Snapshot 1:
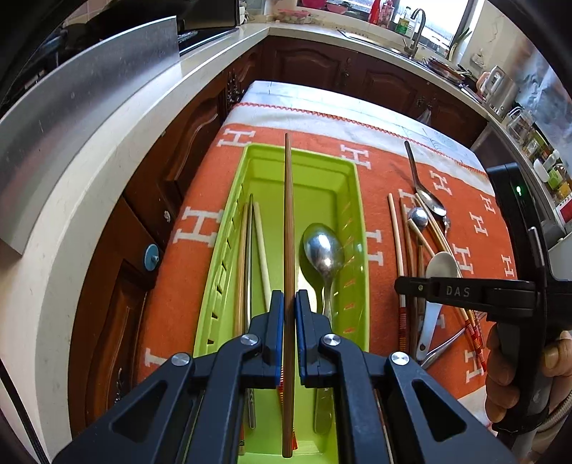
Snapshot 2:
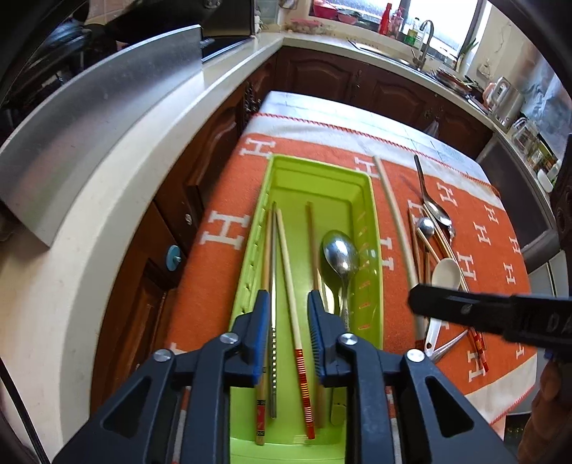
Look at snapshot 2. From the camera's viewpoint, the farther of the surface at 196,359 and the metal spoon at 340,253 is the metal spoon at 340,253.
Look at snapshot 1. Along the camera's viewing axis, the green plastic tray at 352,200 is 20.4 cm out.
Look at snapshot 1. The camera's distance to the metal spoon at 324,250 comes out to 19.9 cm.
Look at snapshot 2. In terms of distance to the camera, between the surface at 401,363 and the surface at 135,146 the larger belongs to the surface at 135,146.
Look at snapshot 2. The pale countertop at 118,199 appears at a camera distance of 12.5 cm.
